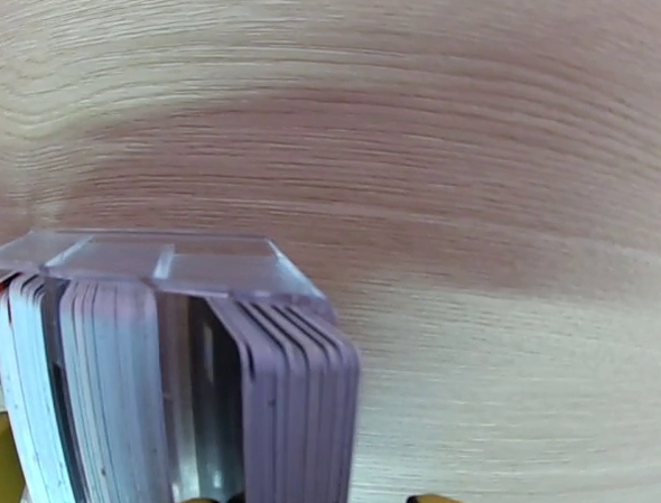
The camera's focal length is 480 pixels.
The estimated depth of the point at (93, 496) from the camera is 0.082 metres.
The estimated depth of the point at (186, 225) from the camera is 0.142 metres.
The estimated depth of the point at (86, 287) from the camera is 0.083 metres.
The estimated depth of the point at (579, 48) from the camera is 0.124 metres.
